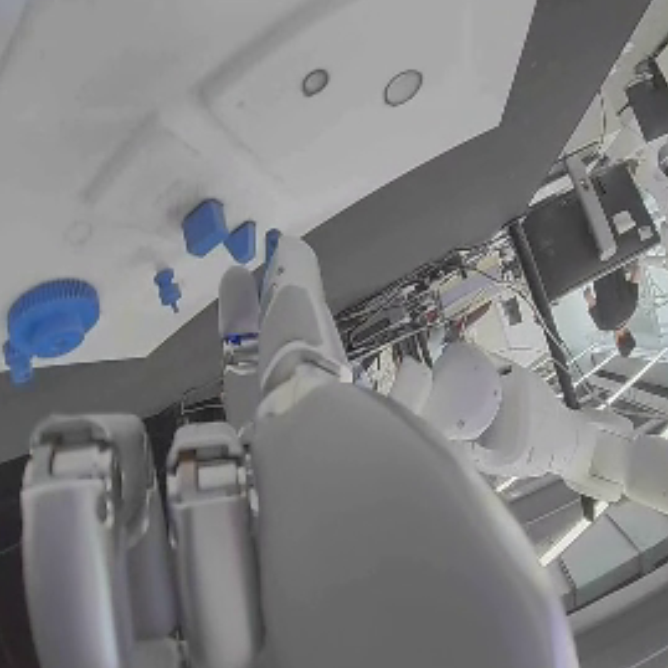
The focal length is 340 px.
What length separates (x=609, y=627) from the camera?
1.768 m

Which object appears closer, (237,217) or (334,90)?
(334,90)

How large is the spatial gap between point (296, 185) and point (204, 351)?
0.318 metres

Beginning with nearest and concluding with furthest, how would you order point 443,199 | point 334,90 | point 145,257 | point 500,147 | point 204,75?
point 204,75
point 334,90
point 145,257
point 500,147
point 443,199

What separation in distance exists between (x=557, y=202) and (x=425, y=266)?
3.129 feet

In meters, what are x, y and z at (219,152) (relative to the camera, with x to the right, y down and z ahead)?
(-0.055, -0.070, 0.150)

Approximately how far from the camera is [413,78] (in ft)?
0.515

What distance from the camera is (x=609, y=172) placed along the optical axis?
1099mm

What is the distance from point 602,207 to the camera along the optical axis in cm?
110.0

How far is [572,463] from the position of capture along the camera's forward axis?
0.380m

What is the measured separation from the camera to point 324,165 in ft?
0.658

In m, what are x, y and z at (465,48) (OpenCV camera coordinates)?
(0.066, -0.124, 0.148)

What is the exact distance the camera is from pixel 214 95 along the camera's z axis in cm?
12.2

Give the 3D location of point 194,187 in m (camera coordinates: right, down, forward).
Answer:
(-0.072, -0.062, 0.163)

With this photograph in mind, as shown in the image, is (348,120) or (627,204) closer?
(348,120)

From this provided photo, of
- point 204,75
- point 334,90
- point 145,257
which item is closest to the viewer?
point 204,75

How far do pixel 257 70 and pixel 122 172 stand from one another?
68 millimetres

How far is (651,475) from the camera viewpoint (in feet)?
1.058

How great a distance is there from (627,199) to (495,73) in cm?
147.3

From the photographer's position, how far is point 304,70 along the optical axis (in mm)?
129

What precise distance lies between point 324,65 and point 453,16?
64 millimetres

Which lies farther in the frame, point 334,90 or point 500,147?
point 500,147
